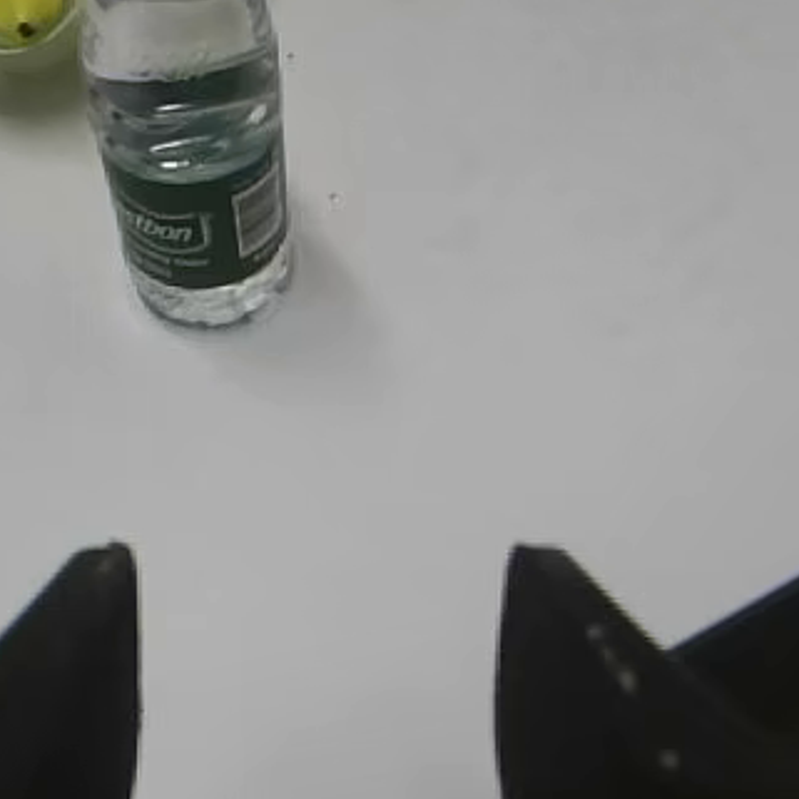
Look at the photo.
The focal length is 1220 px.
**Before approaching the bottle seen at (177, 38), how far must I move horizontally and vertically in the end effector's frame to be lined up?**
It's 3.3 centimeters left and 2.4 centimeters up in the gripper's frame.

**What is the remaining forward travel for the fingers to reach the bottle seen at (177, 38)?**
It's 23.2 centimeters.

